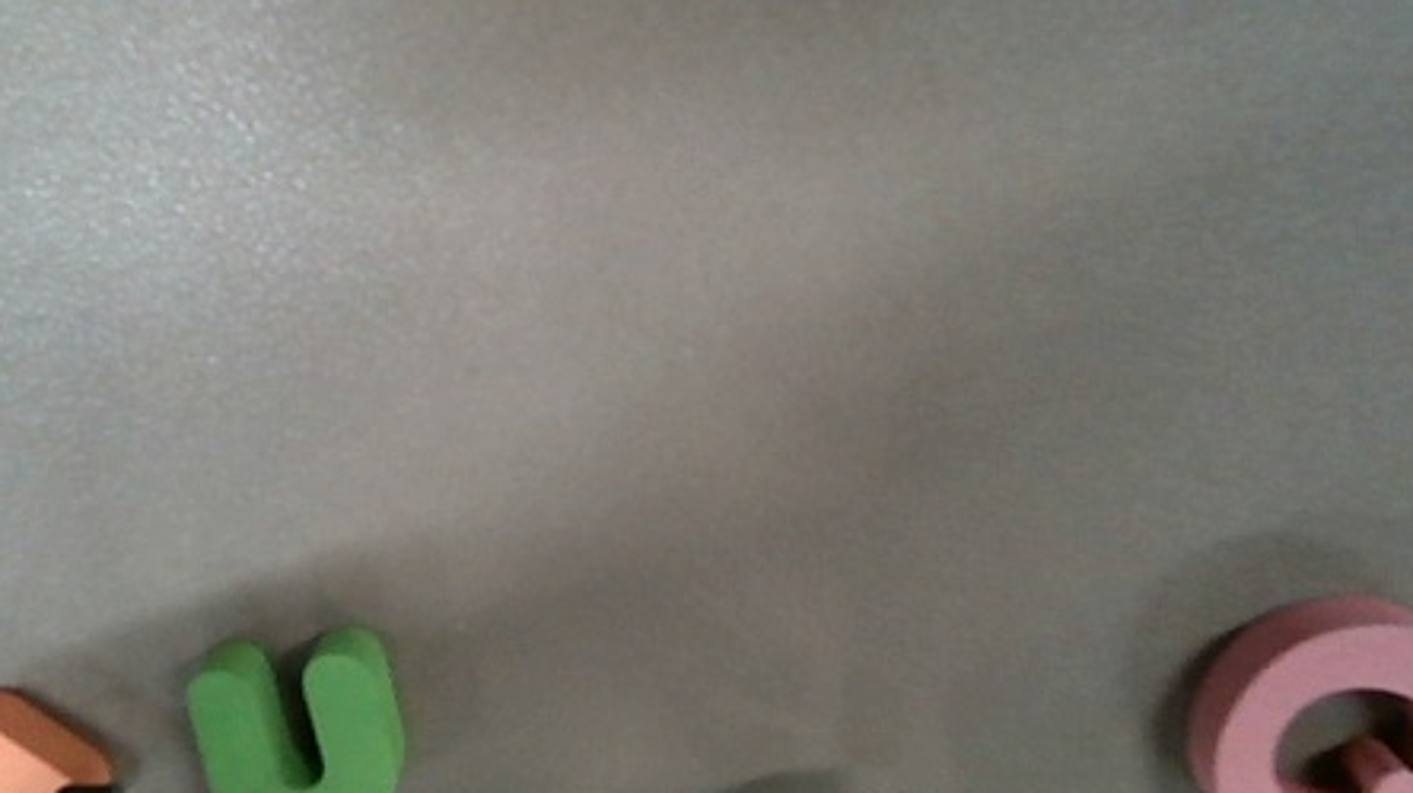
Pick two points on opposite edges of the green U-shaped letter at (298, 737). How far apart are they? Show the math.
Physical size ~ 2.4 cm
Endpoints: (203, 748), (402, 725)
Size in pixels = sqrt((402 - 203)**2 + (748 - 725)**2) = 200 px
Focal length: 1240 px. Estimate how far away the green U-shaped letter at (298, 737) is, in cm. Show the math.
Distance = focal length * physical size / size in pixels = 1240 * 2.4 / 200 = 14.9 cm
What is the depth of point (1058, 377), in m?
0.14
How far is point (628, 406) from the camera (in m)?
0.14
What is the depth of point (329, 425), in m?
0.14
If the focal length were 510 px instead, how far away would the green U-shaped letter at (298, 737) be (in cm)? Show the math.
Distance = focal length * physical size / size in pixels = 510 * 2.4 / 200 = 6.1 cm
